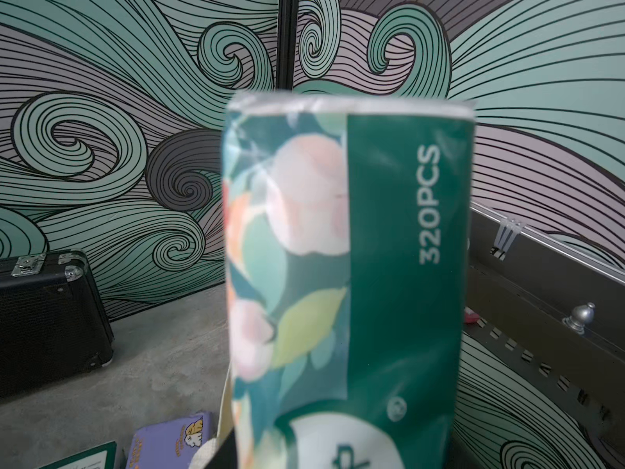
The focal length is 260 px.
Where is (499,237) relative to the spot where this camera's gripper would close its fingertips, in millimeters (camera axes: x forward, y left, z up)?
(196, -212, 46)

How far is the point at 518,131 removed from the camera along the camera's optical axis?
0.970 feet

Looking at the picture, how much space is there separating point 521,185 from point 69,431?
713 mm

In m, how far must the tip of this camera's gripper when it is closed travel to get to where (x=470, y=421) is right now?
0.493

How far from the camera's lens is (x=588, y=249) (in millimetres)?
261

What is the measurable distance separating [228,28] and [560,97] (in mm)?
563

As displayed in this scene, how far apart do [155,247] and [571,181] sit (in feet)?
2.459

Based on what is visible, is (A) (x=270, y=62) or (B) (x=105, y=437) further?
(A) (x=270, y=62)

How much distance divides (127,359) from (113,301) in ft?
0.555

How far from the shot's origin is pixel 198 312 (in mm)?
643

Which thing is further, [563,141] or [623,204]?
[563,141]

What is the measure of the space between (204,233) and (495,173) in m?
0.637

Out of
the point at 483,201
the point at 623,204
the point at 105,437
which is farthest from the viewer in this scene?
the point at 105,437

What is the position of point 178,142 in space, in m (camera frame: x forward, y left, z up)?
(0.572, 0.274, 0.179)

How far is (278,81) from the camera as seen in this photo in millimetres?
620

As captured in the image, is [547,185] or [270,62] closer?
[547,185]

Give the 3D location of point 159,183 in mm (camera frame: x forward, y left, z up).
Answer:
(586, 319, 102)

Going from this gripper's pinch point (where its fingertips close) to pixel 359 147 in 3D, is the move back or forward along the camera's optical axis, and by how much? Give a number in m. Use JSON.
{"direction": "back", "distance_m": 0.046}

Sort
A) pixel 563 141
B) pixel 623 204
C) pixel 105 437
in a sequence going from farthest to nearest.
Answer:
pixel 105 437 > pixel 563 141 > pixel 623 204

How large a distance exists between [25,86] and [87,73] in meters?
0.077

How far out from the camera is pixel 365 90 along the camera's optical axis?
471 millimetres

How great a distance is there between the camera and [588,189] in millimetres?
254

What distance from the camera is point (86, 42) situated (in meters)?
0.437

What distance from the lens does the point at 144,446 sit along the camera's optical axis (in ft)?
1.228

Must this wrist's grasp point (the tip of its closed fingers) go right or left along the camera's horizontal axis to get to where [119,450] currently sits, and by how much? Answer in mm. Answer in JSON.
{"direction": "left", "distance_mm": 266}

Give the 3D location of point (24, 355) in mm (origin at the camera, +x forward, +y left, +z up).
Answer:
(434, 423, -167)

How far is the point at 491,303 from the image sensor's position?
20.8cm
